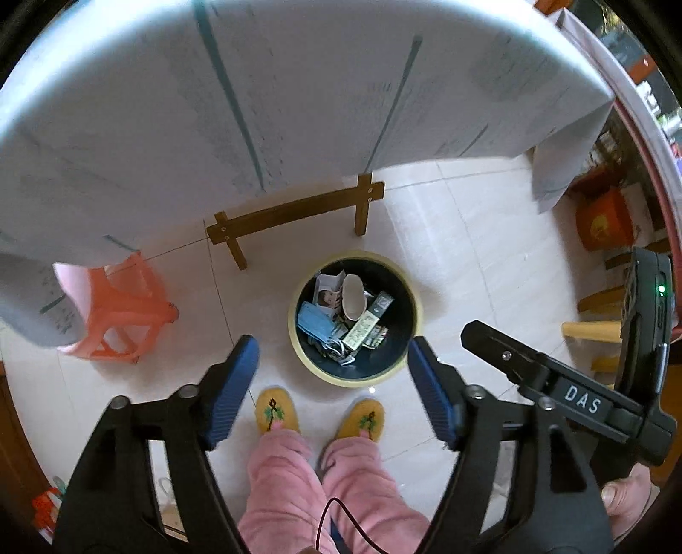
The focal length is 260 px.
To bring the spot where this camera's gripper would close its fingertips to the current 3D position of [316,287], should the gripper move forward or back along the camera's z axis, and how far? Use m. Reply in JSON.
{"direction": "forward", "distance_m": 0.388}

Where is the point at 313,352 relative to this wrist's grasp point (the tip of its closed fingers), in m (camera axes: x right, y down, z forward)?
(-0.043, 0.153, 0.444)

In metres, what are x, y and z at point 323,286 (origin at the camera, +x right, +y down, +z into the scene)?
(-0.019, 0.032, 0.526)

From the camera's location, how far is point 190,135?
8.9 centimetres

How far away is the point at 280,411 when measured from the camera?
2.016ft

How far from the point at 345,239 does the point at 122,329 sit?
76.8 centimetres

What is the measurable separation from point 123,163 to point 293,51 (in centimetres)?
8.6

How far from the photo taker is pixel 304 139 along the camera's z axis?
122mm

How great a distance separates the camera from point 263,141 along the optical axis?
0.112 metres

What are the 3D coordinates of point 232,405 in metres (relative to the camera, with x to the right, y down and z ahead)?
(-0.035, 0.047, 0.078)

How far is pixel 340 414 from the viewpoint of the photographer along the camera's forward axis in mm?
671

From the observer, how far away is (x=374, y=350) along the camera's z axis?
0.601 metres

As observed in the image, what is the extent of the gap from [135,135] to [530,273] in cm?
117.5

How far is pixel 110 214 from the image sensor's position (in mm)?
107

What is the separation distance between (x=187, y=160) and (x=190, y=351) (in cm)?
71.3

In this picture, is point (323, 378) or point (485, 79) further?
point (323, 378)

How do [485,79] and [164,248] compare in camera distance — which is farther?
[164,248]

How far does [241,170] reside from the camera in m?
0.127

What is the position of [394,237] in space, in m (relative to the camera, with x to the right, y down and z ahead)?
(0.190, -0.101, 0.790)

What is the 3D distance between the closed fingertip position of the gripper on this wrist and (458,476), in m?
0.094

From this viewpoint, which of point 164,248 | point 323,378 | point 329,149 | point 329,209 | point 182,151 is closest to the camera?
point 182,151

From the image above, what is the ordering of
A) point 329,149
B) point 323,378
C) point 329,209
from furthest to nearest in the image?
point 329,209 → point 323,378 → point 329,149

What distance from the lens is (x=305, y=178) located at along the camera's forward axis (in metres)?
0.161

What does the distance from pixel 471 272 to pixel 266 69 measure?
2.899 ft

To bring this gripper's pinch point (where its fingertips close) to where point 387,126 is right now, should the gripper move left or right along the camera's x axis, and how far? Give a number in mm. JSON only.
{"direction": "right", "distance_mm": 31}

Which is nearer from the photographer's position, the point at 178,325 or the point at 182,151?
the point at 182,151

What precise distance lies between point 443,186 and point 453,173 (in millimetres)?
91
